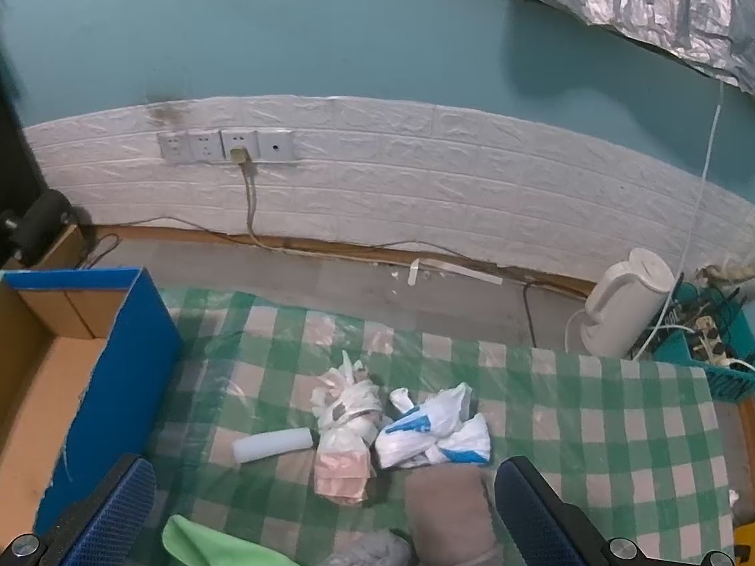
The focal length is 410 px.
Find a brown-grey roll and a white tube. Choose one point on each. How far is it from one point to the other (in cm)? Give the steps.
Brown-grey roll: at (452, 523), depth ≈ 27.1 cm
White tube: at (272, 445), depth ≈ 34.5 cm
Difference across the image ≈ 14.5 cm
Depth difference = 34.5 - 27.1 = 7.4 cm
Distance = √(difference across the image² + depth difference²) = √(14.5² + 7.4²) = 16.3 cm
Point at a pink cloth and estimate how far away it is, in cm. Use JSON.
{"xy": [342, 473], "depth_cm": 31.2}
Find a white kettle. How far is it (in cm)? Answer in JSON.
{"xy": [625, 310], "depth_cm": 68.7}
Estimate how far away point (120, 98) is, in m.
0.75
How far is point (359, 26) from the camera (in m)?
0.56
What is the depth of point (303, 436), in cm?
35.1
